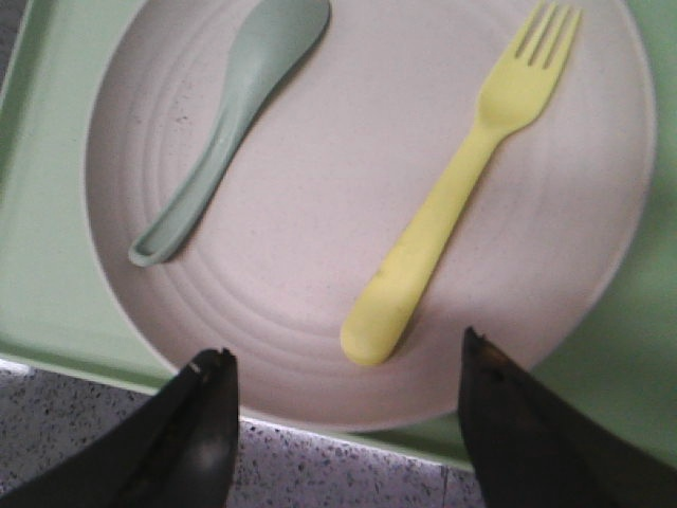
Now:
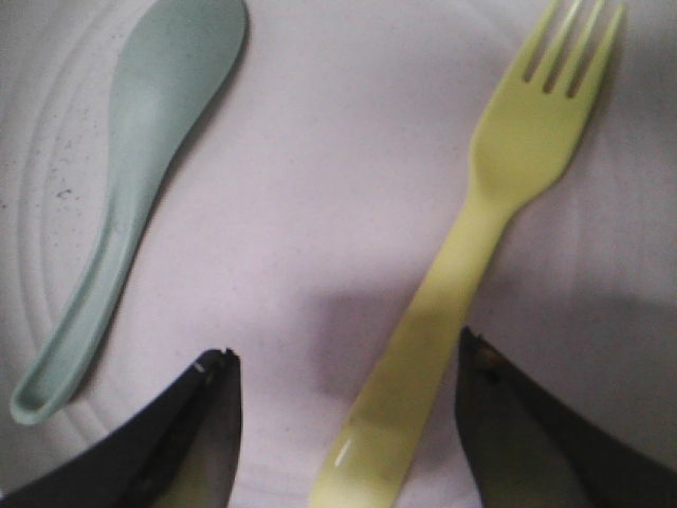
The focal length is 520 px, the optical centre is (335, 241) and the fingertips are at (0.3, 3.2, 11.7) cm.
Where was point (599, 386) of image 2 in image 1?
[554, 258]
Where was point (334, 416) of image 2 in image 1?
[364, 277]
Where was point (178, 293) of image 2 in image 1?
[258, 190]
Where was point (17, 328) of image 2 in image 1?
[136, 205]
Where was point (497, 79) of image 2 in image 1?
[498, 57]
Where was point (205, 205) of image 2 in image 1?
[285, 131]
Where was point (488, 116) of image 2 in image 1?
[490, 79]
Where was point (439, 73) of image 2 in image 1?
[459, 52]
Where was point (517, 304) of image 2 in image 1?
[501, 203]
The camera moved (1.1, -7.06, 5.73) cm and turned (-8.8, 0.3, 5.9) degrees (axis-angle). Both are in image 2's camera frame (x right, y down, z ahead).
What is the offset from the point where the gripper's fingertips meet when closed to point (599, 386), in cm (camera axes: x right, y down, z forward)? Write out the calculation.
In image 1: (554, 258)
Lens distortion: small
Corrected for the turn = (554, 258) rotated by (8.8, -0.3, -5.9) degrees = (549, 155)
Disparity in y = 155 - 386 = -231 px
Pixels from centre = 155 - 241 = -86 px
Depth = (focal length * move down - pixels from centre * move ahead) / disparity = (520 * (-7.06) - (-86) * 5.73) / (-231) = (-3671.2 - (-492.78)) / (-231) = -3178.42 / (-231) = 13.8 cm
Right of the camera = (x - centre x) * depth / focal length = (599 - 335) * 13.8 / 520 = 7.0 cm
Down from the camera = (y - centre y) * depth / focal length = (386 - 241) * 13.8 / 520 = 3.8 cm
Offset = (right, down, depth) - fingertips = (7.0, 3.8, 13.8) - (0.3, 3.2, 11.7) = (6.7, 0.6, 2.1) cm
If I closed now, would that point be between the fingertips? no
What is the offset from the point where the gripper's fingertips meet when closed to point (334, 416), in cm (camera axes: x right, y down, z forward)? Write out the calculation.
In image 1: (364, 277)
Lens distortion: small
Corrected for the turn = (364, 277) rotated by (8.8, -0.3, -5.9) degrees = (361, 194)
Disparity in y = 194 - 416 = -222 px
Pixels from centre = 194 - 241 = -47 px
Depth = (focal length * move down - pixels from centre * move ahead) / disparity = (520 * (-7.06) - (-47) * 5.73) / (-222) = (-3671.2 - (-269.31)) / (-222) = -3401.89 / (-222) = 15.3 cm
Right of the camera = (x - centre x) * depth / focal length = (334 - 335) * 15.3 / 520 = 0.0 cm
Down from the camera = (y - centre y) * depth / focal length = (416 - 241) * 15.3 / 520 = 5.1 cm
Offset = (right, down, depth) - fingertips = (0.0, 5.1, 15.3) - (0.3, 3.2, 11.7) = (-0.3, 1.9, 3.6) cm
If I closed now, would that point be between the fingertips? no
